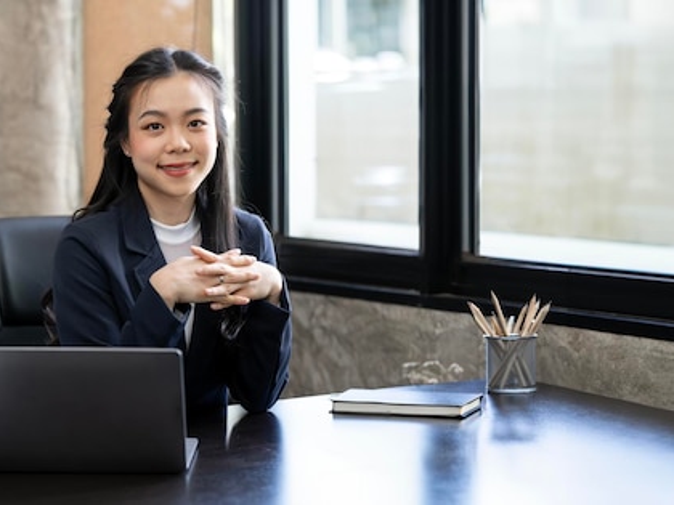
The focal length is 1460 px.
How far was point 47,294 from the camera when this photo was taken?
2523 mm

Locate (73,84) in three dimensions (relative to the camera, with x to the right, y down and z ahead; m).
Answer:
(-0.70, -0.45, 3.86)

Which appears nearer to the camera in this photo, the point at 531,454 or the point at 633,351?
the point at 531,454

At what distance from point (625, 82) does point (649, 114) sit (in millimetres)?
91

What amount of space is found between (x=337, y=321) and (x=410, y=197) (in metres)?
0.34

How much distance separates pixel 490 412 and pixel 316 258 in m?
1.41

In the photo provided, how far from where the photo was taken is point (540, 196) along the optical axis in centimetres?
307

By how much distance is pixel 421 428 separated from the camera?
7.06 ft

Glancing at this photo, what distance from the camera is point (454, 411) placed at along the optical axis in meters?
2.22

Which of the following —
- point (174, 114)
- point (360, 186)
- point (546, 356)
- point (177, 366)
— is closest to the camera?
point (177, 366)

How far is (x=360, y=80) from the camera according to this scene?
3563mm

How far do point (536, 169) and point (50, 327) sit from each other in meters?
1.12

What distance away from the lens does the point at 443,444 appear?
2.04 m

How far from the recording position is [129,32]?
3802mm

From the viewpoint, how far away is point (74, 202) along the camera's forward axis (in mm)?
3912

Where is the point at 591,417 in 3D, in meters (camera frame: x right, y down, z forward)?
(0.39, 0.25, 2.24)

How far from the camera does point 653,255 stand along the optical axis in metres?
2.81

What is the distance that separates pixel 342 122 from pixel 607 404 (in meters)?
1.48

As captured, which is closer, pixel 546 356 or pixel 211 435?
pixel 211 435

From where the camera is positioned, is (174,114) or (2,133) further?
(2,133)

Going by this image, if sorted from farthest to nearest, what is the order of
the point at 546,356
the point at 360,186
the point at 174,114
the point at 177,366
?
the point at 360,186, the point at 546,356, the point at 174,114, the point at 177,366

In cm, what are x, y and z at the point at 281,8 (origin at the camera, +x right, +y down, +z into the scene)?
(-14, -64, 381)

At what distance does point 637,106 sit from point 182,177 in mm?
956
